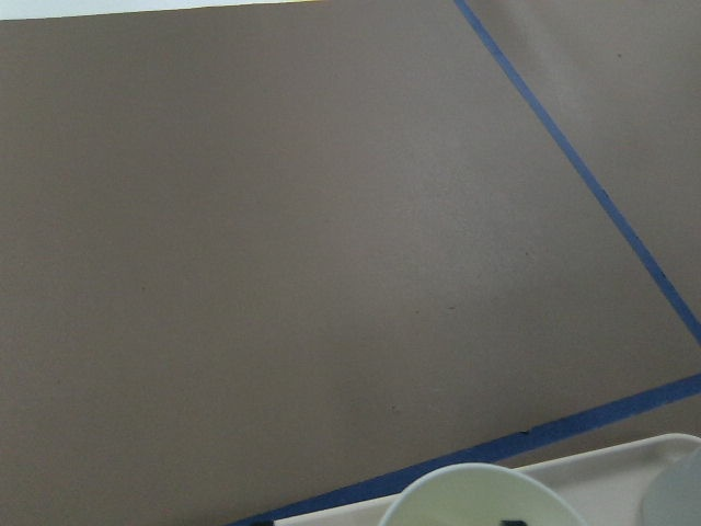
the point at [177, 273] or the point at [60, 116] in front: the point at [177, 273]
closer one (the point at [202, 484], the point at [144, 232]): the point at [202, 484]
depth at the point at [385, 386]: 27 centimeters
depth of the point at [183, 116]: 36 centimeters
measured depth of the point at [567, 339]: 29 centimeters
